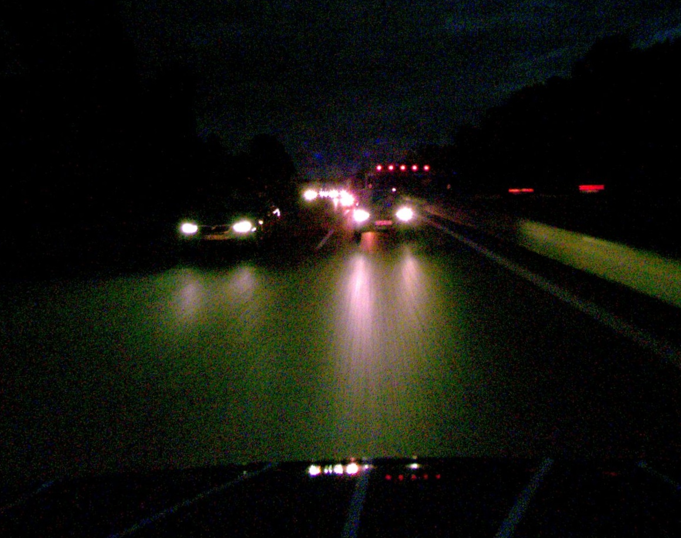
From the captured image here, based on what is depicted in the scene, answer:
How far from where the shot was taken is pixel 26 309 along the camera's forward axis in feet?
27.4

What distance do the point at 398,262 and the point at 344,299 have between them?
3735 millimetres

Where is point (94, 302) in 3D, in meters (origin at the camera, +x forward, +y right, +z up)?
(8.74, -3.84, -0.49)

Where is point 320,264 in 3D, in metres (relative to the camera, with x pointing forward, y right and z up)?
(11.90, -0.43, 0.11)

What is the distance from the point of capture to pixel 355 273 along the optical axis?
10311 mm

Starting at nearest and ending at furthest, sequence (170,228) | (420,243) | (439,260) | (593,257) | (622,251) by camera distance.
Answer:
(622,251) < (593,257) < (439,260) < (420,243) < (170,228)

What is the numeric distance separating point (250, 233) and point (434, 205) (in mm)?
18242

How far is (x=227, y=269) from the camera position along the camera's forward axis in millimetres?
11572

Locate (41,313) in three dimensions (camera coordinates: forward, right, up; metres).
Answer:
(8.01, -4.25, -0.62)

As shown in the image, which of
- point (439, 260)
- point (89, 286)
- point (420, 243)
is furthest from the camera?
point (420, 243)

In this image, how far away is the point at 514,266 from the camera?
10.4 meters

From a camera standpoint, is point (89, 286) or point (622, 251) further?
point (89, 286)

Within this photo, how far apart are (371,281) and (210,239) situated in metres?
5.32

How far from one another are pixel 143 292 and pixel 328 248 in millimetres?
6113

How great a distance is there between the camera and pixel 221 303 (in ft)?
26.9

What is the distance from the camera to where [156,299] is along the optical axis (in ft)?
28.5

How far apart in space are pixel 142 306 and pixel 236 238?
5147 millimetres

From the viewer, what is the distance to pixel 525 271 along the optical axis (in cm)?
983

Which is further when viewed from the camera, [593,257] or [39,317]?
[593,257]

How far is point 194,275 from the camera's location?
10756 millimetres

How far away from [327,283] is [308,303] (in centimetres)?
163

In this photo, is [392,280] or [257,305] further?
[392,280]

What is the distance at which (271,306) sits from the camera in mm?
7828
